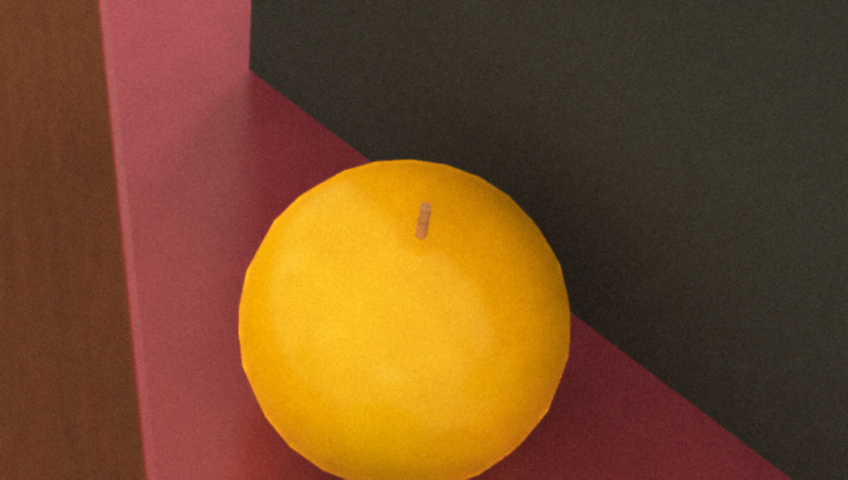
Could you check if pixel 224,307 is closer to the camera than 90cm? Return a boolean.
True
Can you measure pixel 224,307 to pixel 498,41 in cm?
10.2
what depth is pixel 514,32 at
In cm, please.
38.5
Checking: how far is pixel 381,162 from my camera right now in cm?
38.5
